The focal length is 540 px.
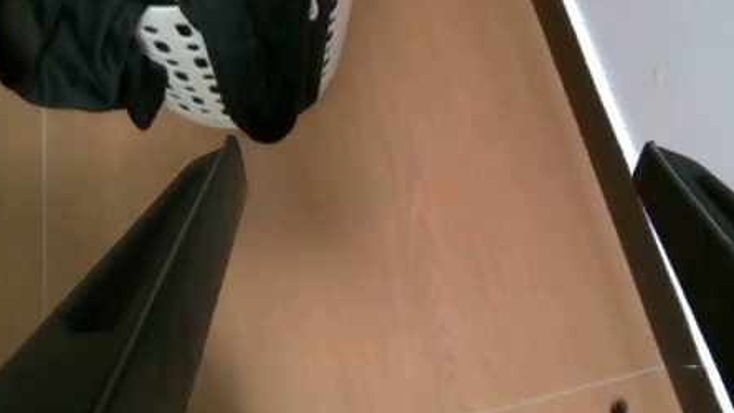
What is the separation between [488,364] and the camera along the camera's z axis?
733 millimetres

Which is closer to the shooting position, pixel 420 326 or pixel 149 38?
pixel 149 38

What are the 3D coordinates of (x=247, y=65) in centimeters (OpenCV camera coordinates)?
(-11.1, -13.3, 51.5)

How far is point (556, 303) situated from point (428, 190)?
244 millimetres

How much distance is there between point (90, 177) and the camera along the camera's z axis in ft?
2.656

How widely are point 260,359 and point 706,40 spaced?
0.661 meters

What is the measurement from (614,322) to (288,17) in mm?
602

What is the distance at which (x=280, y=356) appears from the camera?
73.3cm

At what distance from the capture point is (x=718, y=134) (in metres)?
0.572

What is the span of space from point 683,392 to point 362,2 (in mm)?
774

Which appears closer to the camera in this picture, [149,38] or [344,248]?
[149,38]

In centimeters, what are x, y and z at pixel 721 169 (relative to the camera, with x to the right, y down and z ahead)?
(40.1, -4.2, 58.1)

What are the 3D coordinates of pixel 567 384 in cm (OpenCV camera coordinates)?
(27.6, 24.3, 72.9)

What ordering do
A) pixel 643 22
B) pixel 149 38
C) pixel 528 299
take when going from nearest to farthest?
pixel 149 38 < pixel 643 22 < pixel 528 299

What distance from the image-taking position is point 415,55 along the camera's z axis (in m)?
0.889

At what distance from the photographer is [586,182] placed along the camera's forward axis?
821 mm

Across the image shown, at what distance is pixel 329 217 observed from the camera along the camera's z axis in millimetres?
795

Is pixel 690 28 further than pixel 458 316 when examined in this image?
No

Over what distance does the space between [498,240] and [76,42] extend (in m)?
0.577

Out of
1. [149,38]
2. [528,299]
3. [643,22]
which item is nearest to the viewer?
[149,38]

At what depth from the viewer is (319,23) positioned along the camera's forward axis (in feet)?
1.679

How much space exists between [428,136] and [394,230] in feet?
0.535

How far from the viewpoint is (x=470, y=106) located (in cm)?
86.0
